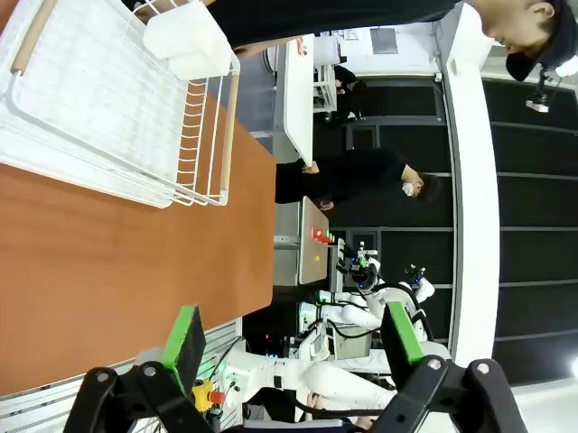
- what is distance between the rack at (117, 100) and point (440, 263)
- Straight line: 3.96m.
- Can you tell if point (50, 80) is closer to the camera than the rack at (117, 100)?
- Yes
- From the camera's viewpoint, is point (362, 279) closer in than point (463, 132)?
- Yes
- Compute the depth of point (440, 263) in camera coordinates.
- Looks like 3.71m.
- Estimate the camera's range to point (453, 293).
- Looks like 3.61m.
